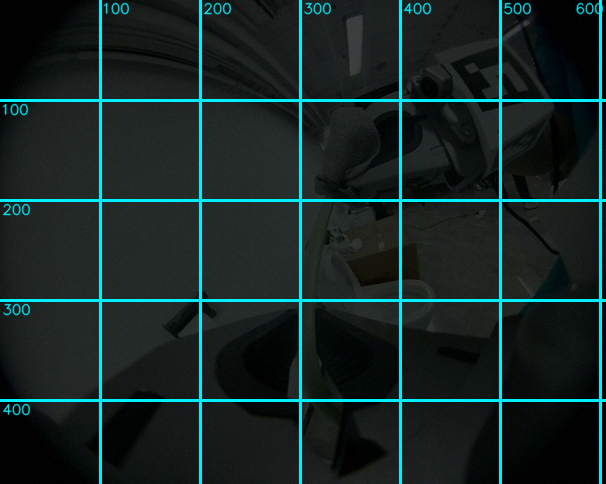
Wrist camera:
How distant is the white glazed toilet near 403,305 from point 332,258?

593 mm

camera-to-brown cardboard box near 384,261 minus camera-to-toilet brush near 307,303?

791 mm

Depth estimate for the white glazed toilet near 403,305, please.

807 mm

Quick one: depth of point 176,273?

406 mm

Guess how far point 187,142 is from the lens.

534 mm

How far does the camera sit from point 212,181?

636 mm

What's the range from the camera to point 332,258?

877 mm

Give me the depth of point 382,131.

117 mm

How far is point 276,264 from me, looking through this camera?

839 mm

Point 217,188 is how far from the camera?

651 mm

